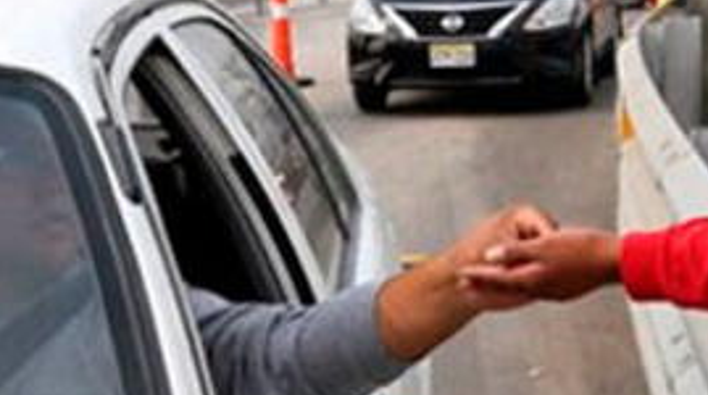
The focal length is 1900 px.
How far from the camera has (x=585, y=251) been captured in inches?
100.0

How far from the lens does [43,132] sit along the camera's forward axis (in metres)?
2.39

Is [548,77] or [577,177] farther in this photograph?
[548,77]

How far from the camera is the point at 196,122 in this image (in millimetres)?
3234

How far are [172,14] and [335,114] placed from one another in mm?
12673

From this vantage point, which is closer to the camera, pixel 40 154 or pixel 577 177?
pixel 40 154

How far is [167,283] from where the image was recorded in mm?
2320

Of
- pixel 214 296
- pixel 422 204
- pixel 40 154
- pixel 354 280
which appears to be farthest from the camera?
pixel 422 204

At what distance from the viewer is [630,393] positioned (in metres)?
6.86

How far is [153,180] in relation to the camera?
126 inches

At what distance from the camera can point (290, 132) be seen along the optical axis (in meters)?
4.15

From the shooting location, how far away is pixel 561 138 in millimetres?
14041

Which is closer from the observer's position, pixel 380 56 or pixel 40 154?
pixel 40 154

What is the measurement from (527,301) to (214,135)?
0.97 metres

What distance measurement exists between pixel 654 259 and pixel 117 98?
2.48 feet

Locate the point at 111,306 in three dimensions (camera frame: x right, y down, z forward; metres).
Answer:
(-0.29, 0.13, 2.26)

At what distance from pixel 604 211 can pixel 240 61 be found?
22.2 ft

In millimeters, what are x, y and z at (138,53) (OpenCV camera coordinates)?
(-330, -220, 2935)

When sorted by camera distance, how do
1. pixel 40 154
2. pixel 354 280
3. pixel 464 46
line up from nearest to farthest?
pixel 40 154
pixel 354 280
pixel 464 46

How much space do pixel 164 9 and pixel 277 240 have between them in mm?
458

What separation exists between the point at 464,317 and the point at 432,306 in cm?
5

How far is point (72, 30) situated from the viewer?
264 cm

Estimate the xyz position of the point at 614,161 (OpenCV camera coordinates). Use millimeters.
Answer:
(1748, -239, 12676)
